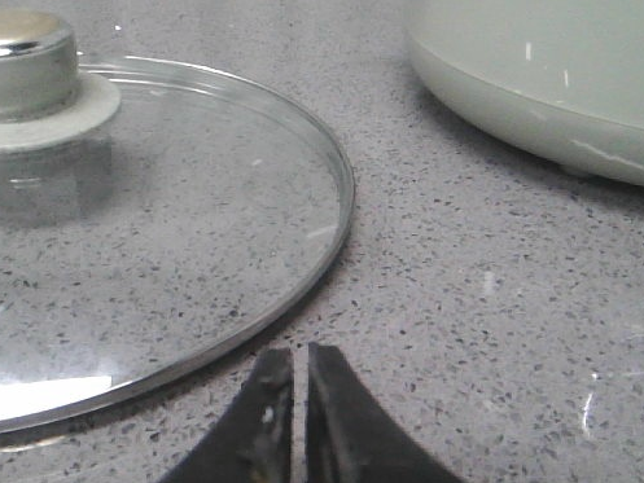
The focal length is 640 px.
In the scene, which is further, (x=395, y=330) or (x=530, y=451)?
(x=395, y=330)

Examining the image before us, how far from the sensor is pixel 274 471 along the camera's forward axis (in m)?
0.072

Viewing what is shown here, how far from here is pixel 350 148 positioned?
295 millimetres

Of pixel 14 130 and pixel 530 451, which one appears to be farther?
pixel 14 130

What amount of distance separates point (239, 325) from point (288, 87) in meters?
0.193

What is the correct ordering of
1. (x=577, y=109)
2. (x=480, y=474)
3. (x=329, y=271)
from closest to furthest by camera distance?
(x=480, y=474) < (x=329, y=271) < (x=577, y=109)

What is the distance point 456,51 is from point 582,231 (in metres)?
0.089

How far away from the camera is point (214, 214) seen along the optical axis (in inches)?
9.54

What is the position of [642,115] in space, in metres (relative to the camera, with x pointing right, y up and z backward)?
(0.111, 0.044, -0.229)

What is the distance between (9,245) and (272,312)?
97 millimetres

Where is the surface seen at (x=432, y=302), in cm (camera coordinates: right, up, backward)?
(3.5, -2.0, -20.8)

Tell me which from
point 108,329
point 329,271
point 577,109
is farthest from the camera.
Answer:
point 577,109

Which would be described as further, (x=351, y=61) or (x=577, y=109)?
(x=351, y=61)

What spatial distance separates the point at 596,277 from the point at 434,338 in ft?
0.225

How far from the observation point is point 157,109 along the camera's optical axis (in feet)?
1.041

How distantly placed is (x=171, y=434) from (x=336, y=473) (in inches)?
3.80

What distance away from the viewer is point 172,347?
184 millimetres

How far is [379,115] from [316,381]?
24.6cm

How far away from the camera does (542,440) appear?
16.6 cm

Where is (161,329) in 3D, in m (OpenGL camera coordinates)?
(-0.048, -0.026, -0.189)

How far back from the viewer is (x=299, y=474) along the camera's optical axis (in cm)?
10.9

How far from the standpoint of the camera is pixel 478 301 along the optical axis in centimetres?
20.9

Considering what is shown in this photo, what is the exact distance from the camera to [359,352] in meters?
0.187
